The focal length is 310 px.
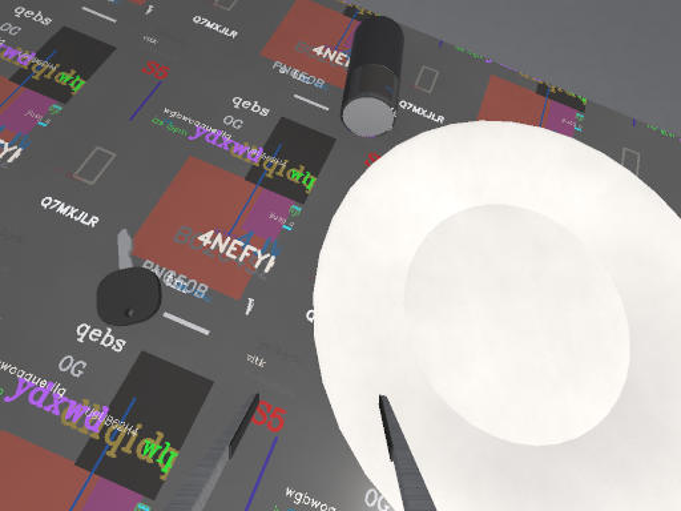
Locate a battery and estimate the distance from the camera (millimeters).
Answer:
(373,77), 167 millimeters

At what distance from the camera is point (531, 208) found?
0.187m

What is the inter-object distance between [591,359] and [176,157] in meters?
0.255

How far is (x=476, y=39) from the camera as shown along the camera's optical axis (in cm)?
133.7

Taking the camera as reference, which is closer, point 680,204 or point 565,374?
point 565,374

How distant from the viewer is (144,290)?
0.150m

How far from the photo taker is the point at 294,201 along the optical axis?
0.176 meters

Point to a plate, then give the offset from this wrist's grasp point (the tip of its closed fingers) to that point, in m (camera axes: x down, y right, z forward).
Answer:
(507,322), offset (-0.027, 0.099, 0.031)

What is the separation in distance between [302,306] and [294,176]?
0.077m

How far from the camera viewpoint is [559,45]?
138.0cm

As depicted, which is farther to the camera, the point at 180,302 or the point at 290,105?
the point at 290,105

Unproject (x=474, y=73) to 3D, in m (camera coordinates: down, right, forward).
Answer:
(-0.131, 0.096, 0.221)

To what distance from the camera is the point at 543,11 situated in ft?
4.721

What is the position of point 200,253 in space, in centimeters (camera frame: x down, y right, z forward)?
(-0.1, -7.4, 16.2)

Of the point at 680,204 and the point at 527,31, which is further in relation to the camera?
the point at 527,31

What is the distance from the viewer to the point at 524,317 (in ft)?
0.544

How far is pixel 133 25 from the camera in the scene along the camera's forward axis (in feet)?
0.661

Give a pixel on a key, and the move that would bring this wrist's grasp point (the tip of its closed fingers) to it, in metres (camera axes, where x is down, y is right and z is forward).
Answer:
(128, 289), offset (-0.046, -0.094, 0.016)

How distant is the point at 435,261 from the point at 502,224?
0.163ft

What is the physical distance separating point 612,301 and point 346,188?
6.52 inches
